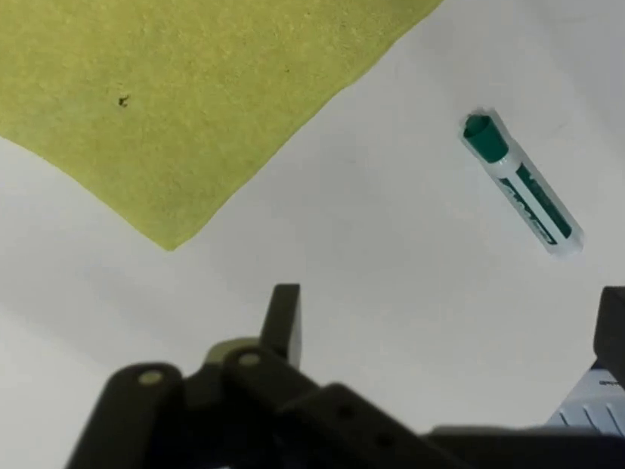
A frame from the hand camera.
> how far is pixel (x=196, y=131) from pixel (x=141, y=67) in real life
~4.3cm
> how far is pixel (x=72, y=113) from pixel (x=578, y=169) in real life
~30.1cm
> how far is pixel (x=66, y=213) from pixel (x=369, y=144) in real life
~18.5cm
